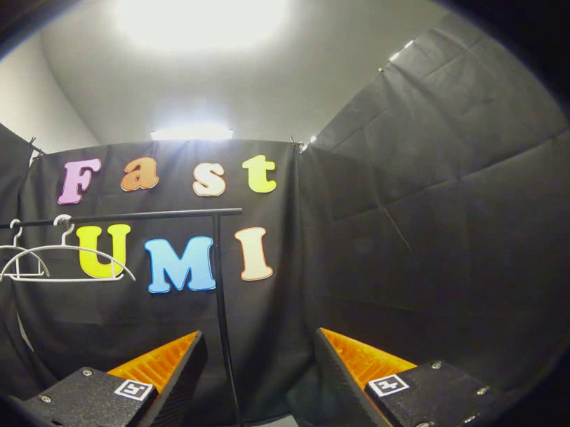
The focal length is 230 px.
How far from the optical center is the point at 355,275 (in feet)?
2.443

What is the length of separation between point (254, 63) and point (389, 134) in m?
2.024

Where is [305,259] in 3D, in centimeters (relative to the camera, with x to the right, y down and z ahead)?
(10.7, 27.1, 114.2)

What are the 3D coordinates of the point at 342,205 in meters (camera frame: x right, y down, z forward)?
(0.237, -0.042, 0.909)

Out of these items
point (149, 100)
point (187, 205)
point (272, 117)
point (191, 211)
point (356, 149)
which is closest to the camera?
point (191, 211)

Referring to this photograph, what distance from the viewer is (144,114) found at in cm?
221.1

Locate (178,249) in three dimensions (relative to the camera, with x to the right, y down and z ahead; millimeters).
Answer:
(-516, 197, 994)

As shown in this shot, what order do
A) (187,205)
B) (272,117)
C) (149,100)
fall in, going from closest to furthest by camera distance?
(187,205)
(149,100)
(272,117)

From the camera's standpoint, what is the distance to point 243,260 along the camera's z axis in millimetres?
1078

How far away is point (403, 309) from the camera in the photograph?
0.499m

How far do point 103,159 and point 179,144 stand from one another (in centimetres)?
50.1

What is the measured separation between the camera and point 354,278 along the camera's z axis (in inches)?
29.37

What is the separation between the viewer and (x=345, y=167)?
910 millimetres

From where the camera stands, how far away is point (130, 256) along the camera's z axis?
881 mm

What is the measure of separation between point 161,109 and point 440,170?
293.2 centimetres

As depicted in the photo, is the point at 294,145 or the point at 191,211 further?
the point at 294,145

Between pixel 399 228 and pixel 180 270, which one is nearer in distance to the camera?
pixel 399 228

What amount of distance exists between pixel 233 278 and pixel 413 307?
0.815 metres

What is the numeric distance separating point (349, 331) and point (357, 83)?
2739 millimetres

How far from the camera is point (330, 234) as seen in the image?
3.186ft

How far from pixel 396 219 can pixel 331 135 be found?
25.20 inches

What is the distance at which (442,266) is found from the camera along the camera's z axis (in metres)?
0.415

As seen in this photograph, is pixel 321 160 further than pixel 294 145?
No
